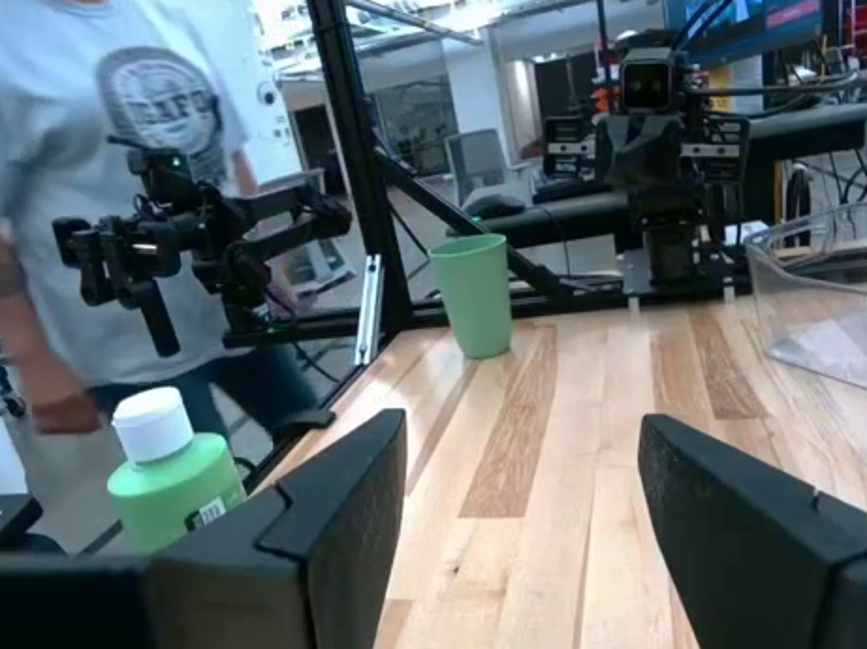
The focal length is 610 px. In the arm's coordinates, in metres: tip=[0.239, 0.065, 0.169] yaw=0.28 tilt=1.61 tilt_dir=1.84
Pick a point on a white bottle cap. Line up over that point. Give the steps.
White bottle cap: pixel (153, 424)
Where the gripper would land: below the picture
Gap right in the picture ≈ -0.149 m
Gap up in the picture ≈ 0.124 m
Picture right, in the arm's axes = (cos(yaw), sin(yaw)) = (cos(0.28), sin(0.28)) = (0.961, 0.276)
Picture up, in the arm's axes = (-sin(yaw), cos(yaw)) = (-0.276, 0.961)
Move = gap right * picture right + gap up * picture up = -0.149 * (0.961, 0.276) + 0.124 * (-0.276, 0.961) = (-0.177, 0.078) m
Target = tip + move = (0.239, 0.065) + (-0.177, 0.078) = (0.062, 0.143) m
Distance to move = sqrt((-0.177)^2 + 0.078^2) = 0.193 m
Lined up already (within 0.02 m)? 0.193 >= 0.02, so no
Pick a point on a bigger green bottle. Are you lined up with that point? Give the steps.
Bigger green bottle: pixel (177, 486)
Where the gripper would land: below the picture
Gap right in the picture ≈ -0.143 m
Gap up in the picture ≈ 0.116 m
Picture right, in the arm's axes = (cos(yaw), sin(yaw)) = (cos(0.28), sin(0.28)) = (0.961, 0.276)
Picture up, in the arm's axes = (-sin(yaw), cos(yaw)) = (-0.276, 0.961)
Move = gap right * picture right + gap up * picture up = -0.143 * (0.961, 0.276) + 0.116 * (-0.276, 0.961) = (-0.169, 0.072) m
Target = tip + move = (0.239, 0.065) + (-0.169, 0.072) = (0.070, 0.137) m
Distance to move = sqrt((-0.169)^2 + 0.072^2) = 0.184 m
Lined up (within 0.02 m)? 0.184 >= 0.02, so no
